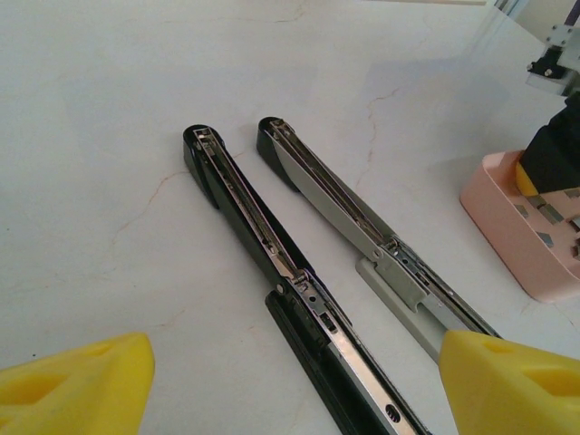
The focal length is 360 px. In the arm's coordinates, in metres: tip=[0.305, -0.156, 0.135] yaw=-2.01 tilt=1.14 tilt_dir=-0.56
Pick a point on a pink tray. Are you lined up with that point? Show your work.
Pink tray: pixel (502, 226)
Spot straight below the gripper: (240, 424)
Offset right in the picture ≈ 0.198 m
Offset up in the picture ≈ 0.144 m
Picture right, in the arm's axes = (cos(yaw), sin(yaw)) = (cos(-2.01), sin(-2.01)) = (-0.425, -0.905)
Picture up, in the arm's axes = (-sin(yaw), cos(yaw)) = (0.905, -0.425)
Move = offset right * picture right + offset up * picture up = 0.198 * (-0.425, -0.905) + 0.144 * (0.905, -0.425) = (0.046, -0.240) m
Goal = tip + move = (0.305, -0.156) + (0.046, -0.240) = (0.351, -0.396) m
Length of the move = sqrt(0.046^2 + (-0.240)^2) = 0.244 m
Lined up (within 0.02 m)? 0.244 >= 0.02, so no
